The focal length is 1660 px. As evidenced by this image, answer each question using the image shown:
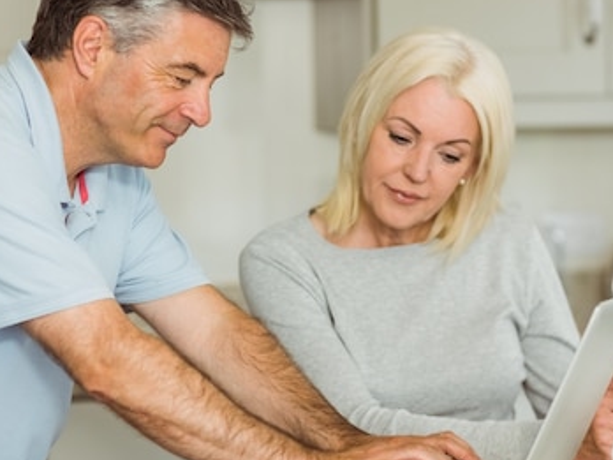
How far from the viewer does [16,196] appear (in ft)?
5.60

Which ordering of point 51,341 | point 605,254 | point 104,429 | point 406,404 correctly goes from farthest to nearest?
point 605,254 > point 104,429 > point 406,404 > point 51,341

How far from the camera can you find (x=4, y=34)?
3.45 metres

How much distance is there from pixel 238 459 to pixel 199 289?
49 cm

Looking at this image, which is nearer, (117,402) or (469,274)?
(117,402)

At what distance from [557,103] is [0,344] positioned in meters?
2.11

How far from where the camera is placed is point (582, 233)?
4.10 meters

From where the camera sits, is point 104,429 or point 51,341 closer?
point 51,341

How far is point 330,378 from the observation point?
7.32 ft

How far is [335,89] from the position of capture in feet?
12.3

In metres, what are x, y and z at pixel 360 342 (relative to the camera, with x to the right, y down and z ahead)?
(0.08, 0.16, 2.33)

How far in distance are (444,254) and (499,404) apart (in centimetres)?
23

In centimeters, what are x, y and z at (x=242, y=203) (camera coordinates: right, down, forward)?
(-15, -6, 391)

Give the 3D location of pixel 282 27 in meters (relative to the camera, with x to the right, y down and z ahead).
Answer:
(-0.06, -0.48, 3.91)

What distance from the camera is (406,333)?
7.68 feet

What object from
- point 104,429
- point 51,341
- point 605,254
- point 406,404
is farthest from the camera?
point 605,254

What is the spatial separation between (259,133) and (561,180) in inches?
30.3

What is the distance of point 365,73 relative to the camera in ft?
7.95

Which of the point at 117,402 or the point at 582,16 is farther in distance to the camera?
the point at 582,16

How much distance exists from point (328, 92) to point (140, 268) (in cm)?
174

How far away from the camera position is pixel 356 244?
243 centimetres

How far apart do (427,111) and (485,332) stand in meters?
0.32

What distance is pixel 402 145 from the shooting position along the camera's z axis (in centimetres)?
238
